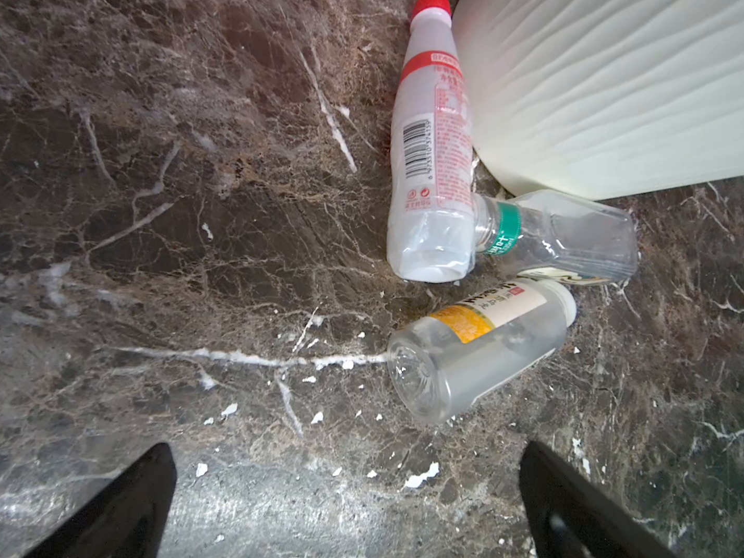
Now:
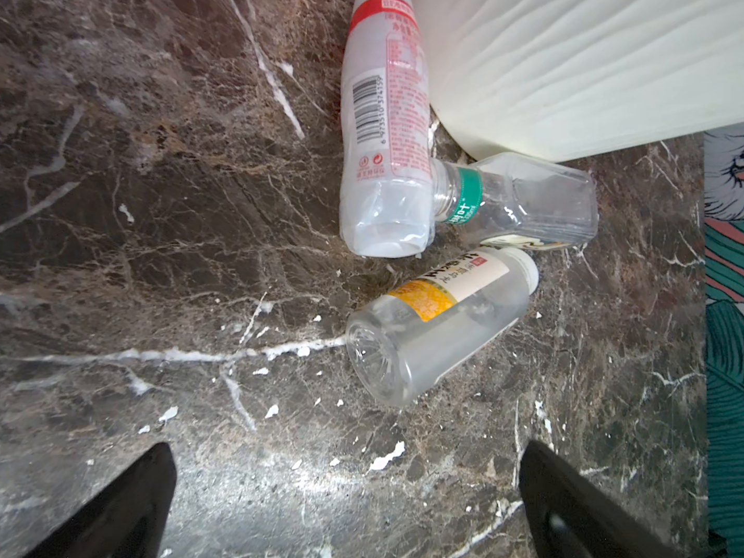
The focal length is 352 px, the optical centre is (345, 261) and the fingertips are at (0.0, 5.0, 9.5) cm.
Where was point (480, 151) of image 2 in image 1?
[518, 187]
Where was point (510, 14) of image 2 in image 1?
[551, 66]
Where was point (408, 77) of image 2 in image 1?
[454, 121]
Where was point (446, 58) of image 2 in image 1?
[488, 103]
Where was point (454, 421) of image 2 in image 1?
[489, 449]
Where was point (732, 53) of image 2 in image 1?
out of view
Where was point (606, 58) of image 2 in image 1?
[644, 106]
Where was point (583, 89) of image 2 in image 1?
[622, 134]
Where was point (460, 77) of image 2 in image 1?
[501, 120]
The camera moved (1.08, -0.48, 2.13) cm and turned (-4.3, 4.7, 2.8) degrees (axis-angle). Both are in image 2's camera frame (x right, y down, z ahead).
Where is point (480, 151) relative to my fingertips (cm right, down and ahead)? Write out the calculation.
In image 1: (518, 187)
Lens distortion: small
Without the rotation = (518, 187) rotated by (4.3, -4.7, -2.8) degrees = (482, 154)
Shift in y = 154 − 151 = 3 px, too small to triangulate
Depth by eye ≈ 29.1 cm
Right of the camera ≈ 11.2 cm
Down from the camera ≈ -8.5 cm
Offset = (right, down, depth) − fingertips = (11.2, -8.5, 29.1) − (0.0, 5.0, 9.5) = (11.2, -13.5, 19.6) cm
Between the fingers? no
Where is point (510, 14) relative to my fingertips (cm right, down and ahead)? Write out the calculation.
In image 1: (551, 66)
Lens distortion: small
Without the rotation = (551, 66) rotated by (4.3, -4.7, -2.8) degrees = (512, 30)
Shift in y = 30 − 14 = 16 px
Pixels from centre = 30 − 261 = -231 px
Depth = (focal length × move down − pixels from centre × move ahead) ÷ shift = (352 × (-0.48) − (-231) × 2.13) ÷ 16 = (-168.96 − (-492.03)) ÷ 16 = 323.07 ÷ 16 = 20.2 cm
Right of the camera ≈ 9.5 cm
Down from the camera ≈ -13.3 cm
Offset = (right, down, depth) − fingertips = (9.5, -13.3, 20.2) − (0.0, 5.0, 9.5) = (9.5, -18.3, 10.7) cm
Between the fingers? no
